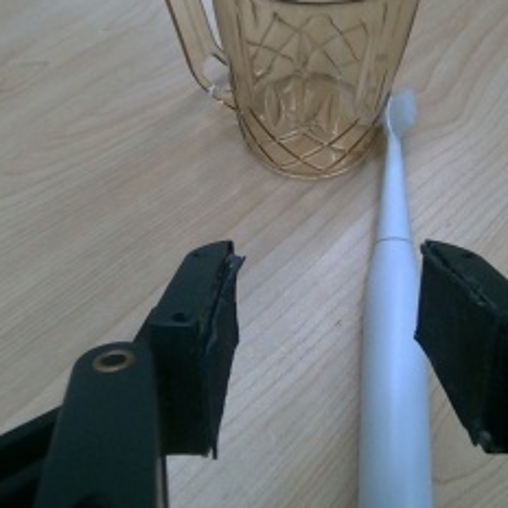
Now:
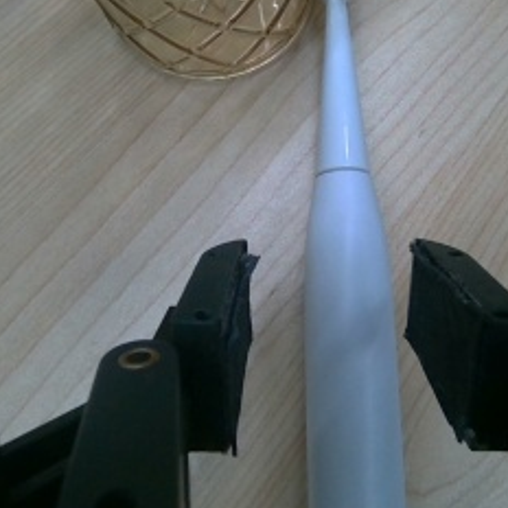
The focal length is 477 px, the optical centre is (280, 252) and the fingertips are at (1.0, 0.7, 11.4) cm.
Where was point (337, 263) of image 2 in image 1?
[388, 301]
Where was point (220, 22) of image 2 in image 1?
[323, 142]
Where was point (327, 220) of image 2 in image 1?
[382, 272]
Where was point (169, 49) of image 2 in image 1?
[286, 155]
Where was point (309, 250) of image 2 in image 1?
[367, 295]
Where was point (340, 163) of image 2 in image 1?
[393, 234]
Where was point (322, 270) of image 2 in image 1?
[377, 305]
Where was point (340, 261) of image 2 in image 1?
[390, 299]
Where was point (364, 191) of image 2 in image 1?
[409, 254]
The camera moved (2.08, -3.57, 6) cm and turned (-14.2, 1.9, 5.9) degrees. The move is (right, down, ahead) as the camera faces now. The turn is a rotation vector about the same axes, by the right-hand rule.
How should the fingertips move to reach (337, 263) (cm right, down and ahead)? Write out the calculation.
Same point in image 1: (388, 301)
Lens distortion: small
Corrected for the turn = (388, 301) rotated by (14.2, -1.9, -5.9) degrees = (371, 172)
Shift in y = 172 - 263 = -91 px
Pixels from centre = 172 - 252 = -80 px
Depth = (focal length · move down - pixels from centre · move ahead) / shift = (477 · (-3.57) - (-80) · 6) / (-91) = (-1702.89 - (-480)) / (-91) = -1222.89 / (-91) = 13.4 cm
Right of the camera = (x - centre x) · depth / focal length = (337 - 280) · 13.4 / 477 = 1.6 cm
Down from the camera = (y - centre y) · depth / focal length = (263 - 252) · 13.4 / 477 = 0.3 cm
From the fingertips = (right, down, depth) - fingertips = (1.6, 0.3, 13.4) - (1.0, 0.7, 11.4) = (0.6, -0.4, 2.0) cm
Between the fingers? no
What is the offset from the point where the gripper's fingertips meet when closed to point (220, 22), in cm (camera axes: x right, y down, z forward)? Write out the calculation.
Same point in image 1: (323, 142)
Lens distortion: small
Corrected for the turn = (323, 142) rotated by (14.2, -1.9, -5.9) degrees = (291, 4)
Shift in x = 291 - 220 = 71 px
Pixels from centre = 291 - 280 = 11 px
Depth = (focal length · move right - pixels from centre · move ahead) / shift = (477 · 2.08 - 11 · 6) / 71 = (992.16 - 66) / 71 = 926.16 / 71 = 13.0 cm
Right of the camera = (x - centre x) · depth / focal length = (220 - 280) · 13.0 / 477 = -1.6 cm
Down from the camera = (y - centre y) · depth / focal length = (22 - 252) · 13.0 / 477 = -6.3 cm
From the fingertips = (right, down, depth) - fingertips = (-1.6, -6.3, 13.0) - (1.0, 0.7, 11.4) = (-2.6, -7.0, 1.6) cm
Between the fingers? no
